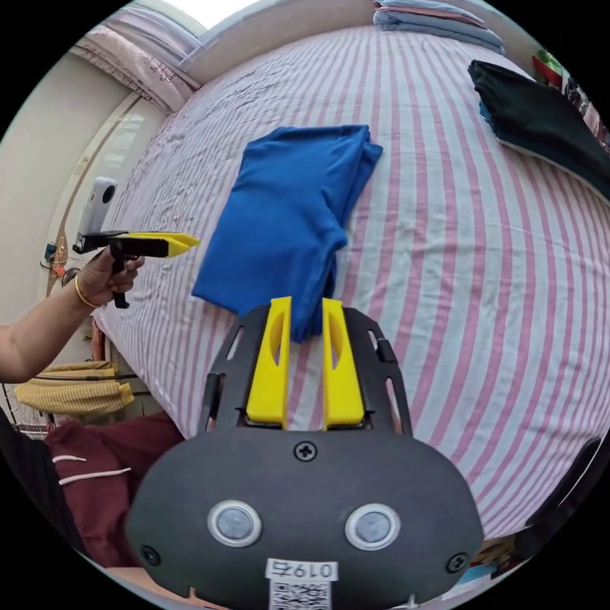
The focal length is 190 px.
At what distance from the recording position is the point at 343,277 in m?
0.278

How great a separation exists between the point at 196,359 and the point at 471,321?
1.718 feet

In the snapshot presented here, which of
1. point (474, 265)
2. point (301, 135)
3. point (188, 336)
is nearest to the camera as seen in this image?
point (474, 265)

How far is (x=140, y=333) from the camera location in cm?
59.1

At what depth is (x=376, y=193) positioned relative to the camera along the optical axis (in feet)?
0.867

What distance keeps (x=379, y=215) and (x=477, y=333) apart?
0.215m

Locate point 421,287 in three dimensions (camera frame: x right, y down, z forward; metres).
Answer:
(0.153, -0.023, 0.228)

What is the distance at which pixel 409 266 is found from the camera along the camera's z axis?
237 mm

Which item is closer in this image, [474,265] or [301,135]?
[474,265]

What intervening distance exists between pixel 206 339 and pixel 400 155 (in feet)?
1.733

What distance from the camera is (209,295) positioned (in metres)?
0.363

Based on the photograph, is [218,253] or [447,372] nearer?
[447,372]

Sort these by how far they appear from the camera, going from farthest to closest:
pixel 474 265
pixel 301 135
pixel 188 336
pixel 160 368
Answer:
1. pixel 160 368
2. pixel 188 336
3. pixel 301 135
4. pixel 474 265

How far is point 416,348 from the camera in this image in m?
0.223

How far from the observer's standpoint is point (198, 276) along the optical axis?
0.374 metres

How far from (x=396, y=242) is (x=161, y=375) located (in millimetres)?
688

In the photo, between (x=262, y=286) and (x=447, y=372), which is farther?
(x=262, y=286)

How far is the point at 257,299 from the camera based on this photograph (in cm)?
31.3

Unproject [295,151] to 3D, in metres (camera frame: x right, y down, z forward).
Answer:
(-0.021, -0.309, 0.317)

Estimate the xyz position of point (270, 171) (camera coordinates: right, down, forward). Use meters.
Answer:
(-0.070, -0.271, 0.334)

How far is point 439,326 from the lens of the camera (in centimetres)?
21.2

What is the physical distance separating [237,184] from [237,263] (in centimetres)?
20.1

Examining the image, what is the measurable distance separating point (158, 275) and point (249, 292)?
0.484 meters
